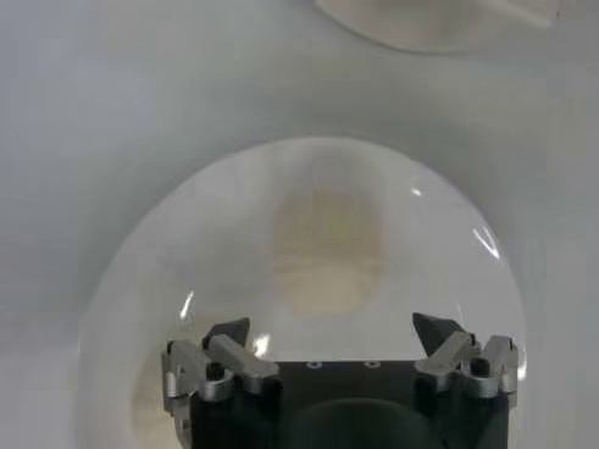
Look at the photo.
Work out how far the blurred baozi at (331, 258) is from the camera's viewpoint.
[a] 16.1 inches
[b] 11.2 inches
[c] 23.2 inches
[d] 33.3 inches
b
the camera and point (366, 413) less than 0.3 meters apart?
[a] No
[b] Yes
b
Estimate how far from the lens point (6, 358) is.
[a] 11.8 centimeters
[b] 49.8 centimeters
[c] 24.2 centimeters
c
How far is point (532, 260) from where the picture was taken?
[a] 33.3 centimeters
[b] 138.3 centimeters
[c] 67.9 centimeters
a
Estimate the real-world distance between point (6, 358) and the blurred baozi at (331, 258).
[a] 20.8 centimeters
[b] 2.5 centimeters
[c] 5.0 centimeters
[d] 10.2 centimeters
a
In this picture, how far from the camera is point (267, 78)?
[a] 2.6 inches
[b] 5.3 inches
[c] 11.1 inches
c
